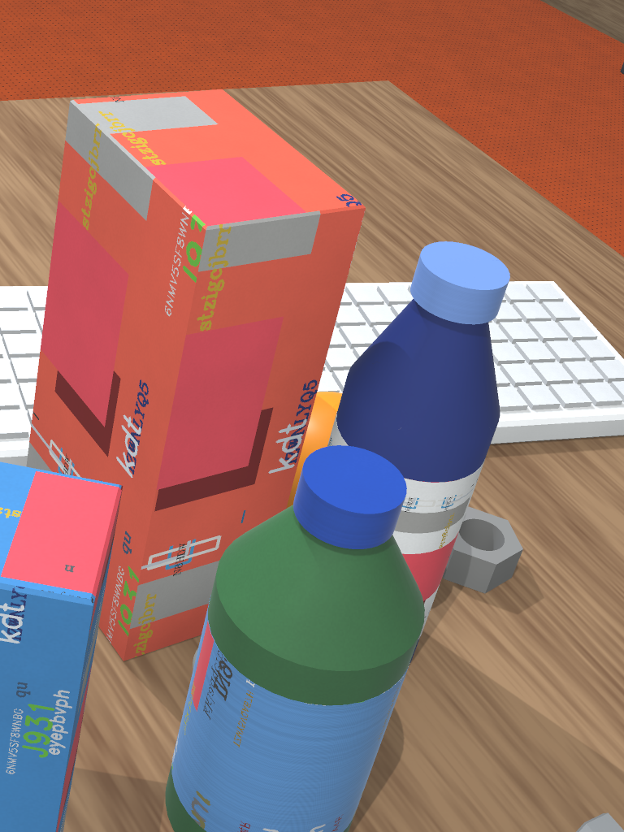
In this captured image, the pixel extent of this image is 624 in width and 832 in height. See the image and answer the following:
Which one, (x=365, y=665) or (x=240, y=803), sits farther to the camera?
(x=240, y=803)

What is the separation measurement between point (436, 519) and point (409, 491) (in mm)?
18

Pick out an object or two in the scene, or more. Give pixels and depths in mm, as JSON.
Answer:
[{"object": "nut", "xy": [483, 552], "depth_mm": 572}, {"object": "bottle", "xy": [300, 658], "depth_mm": 381}]

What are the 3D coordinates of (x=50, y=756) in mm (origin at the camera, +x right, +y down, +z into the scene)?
(-56, 74, 295)

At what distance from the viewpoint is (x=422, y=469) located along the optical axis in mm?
455

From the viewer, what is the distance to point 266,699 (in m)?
0.391

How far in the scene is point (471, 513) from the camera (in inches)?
23.27

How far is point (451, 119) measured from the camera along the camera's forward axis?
3.210m

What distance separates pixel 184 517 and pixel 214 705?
0.084 m

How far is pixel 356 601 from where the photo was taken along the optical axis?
0.382 metres

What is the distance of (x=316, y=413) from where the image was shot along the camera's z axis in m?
0.557

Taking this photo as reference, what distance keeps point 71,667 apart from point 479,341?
0.693 ft

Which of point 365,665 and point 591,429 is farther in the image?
point 591,429

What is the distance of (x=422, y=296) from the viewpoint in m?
0.439

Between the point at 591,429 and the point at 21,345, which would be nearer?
the point at 21,345

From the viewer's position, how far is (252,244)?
1.354 feet

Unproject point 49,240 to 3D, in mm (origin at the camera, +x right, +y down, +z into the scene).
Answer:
(-142, -95, 735)

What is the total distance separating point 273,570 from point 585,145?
303.3 centimetres
